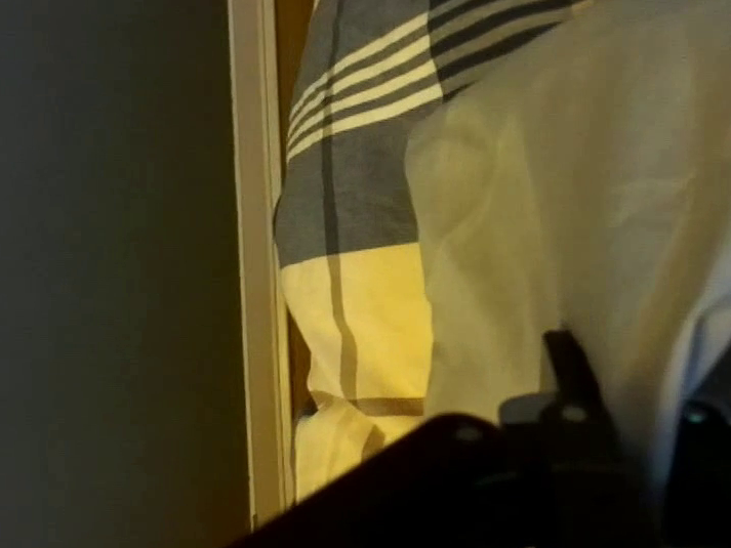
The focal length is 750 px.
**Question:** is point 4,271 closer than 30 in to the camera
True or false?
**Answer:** false

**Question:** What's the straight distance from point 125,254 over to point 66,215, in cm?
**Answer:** Approximately 12.5 cm.

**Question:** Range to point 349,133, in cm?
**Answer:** It's roughly 36.6 cm from the lens.

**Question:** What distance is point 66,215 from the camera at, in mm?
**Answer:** Approximately 1408 mm.

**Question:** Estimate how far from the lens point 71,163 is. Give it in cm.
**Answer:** Its depth is about 141.3 cm.

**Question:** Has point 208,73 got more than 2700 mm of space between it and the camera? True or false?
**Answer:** false

